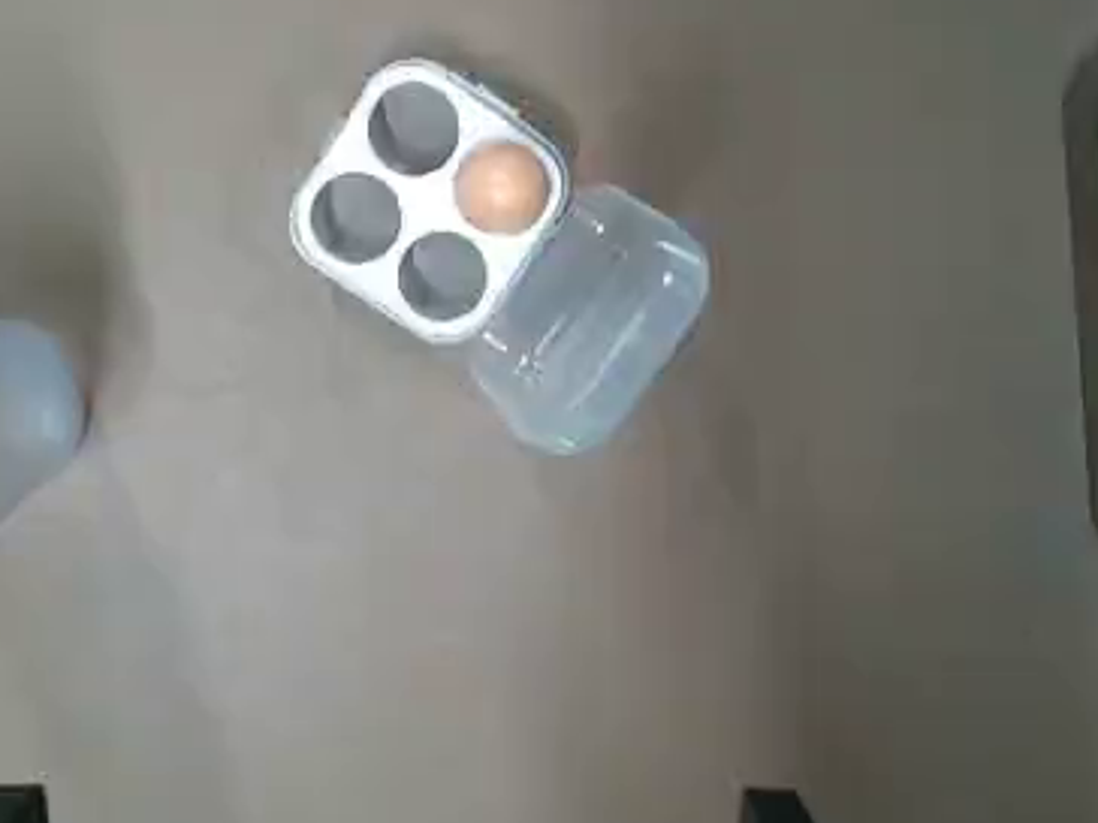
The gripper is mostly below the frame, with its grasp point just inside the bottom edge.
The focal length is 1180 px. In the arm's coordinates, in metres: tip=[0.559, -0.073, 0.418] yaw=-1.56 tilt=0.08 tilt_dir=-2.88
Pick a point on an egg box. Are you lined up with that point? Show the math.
Egg box: at (426, 206)
Spot straight below the gripper: (444, 357)
Offset right in the picture ~ -0.006 m
Offset up in the picture ~ 0.073 m
Picture right, in the arm's axes = (cos(yaw), sin(yaw)) = (cos(-1.56), sin(-1.56)) = (0.011, -1.000)
Picture up, in the arm's axes = (-sin(yaw), cos(yaw)) = (1.000, 0.011)
Move = offset right * picture right + offset up * picture up = -0.006 * (0.011, -1.000) + 0.073 * (1.000, 0.011) = (0.073, 0.007) m
New position = tip + move = (0.559, -0.073) + (0.073, 0.007) = (0.632, -0.066) m
Length of the move = sqrt(0.073**2 + 0.007**2) = 0.073 m
Lined up (within 0.02 m)? 0.073 >= 0.02, so no
